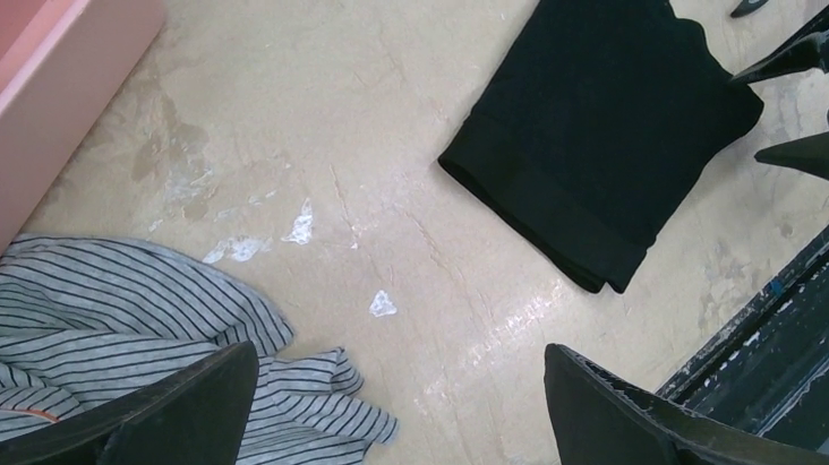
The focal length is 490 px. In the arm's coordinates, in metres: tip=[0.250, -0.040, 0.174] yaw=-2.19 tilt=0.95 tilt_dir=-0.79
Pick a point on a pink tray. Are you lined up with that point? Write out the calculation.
Pink tray: pixel (37, 57)
Where the gripper would land, going straight down: (348, 336)
Offset right in the image ≈ -0.138 m
Offset up in the image ≈ 0.116 m
Image right, in the arm's axes = (cos(yaw), sin(yaw)) = (cos(-2.19), sin(-2.19)) = (-0.580, -0.814)
Image up, in the arm's axes = (-sin(yaw), cos(yaw)) = (0.814, -0.580)
Move = offset right × image right + offset up × image up = -0.138 × (-0.580, -0.814) + 0.116 × (0.814, -0.580) = (0.174, 0.045) m
Goal = tip + move = (0.250, -0.040) + (0.174, 0.045) = (0.424, 0.005) m
Length of the move = √(0.174² + 0.045²) = 0.180 m
Lined up (within 0.02 m)? 0.180 ≥ 0.02, so no
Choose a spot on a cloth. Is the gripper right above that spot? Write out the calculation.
Cloth: pixel (608, 112)
Where the gripper would land, going straight down: (348, 336)
Offset right in the image ≈ 0.187 m
Offset up in the image ≈ 0.167 m
Image right, in the arm's axes = (cos(yaw), sin(yaw)) = (cos(-2.19), sin(-2.19)) = (-0.580, -0.814)
Image up, in the arm's axes = (-sin(yaw), cos(yaw)) = (0.814, -0.580)
Move = offset right × image right + offset up × image up = 0.187 × (-0.580, -0.814) + 0.167 × (0.814, -0.580) = (0.027, -0.249) m
Goal = tip + move = (0.250, -0.040) + (0.027, -0.249) = (0.277, -0.289) m
Length of the move = √(0.027² + (-0.249)²) = 0.250 m
Lined up (within 0.02 m)? 0.250 ≥ 0.02, so no
